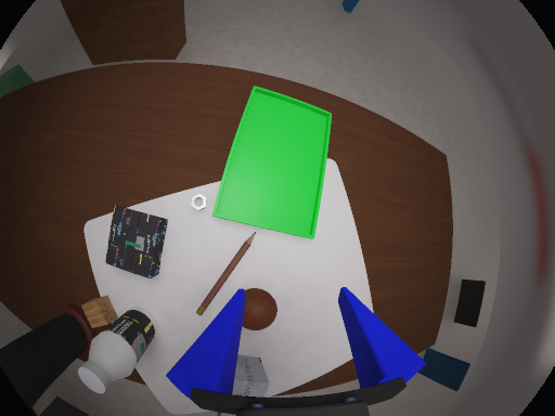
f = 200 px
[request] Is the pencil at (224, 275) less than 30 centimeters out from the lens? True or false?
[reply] True.
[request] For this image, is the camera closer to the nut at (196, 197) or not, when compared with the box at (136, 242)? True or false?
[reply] False.
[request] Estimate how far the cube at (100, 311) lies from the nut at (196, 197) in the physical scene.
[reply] About 21.5 centimeters apart.
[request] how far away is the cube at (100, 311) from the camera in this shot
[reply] Roughly 16.2 centimeters.
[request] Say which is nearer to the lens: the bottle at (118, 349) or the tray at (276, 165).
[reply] The bottle is closer to the camera.
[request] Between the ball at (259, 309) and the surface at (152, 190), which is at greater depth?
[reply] The surface at (152, 190) is deeper.
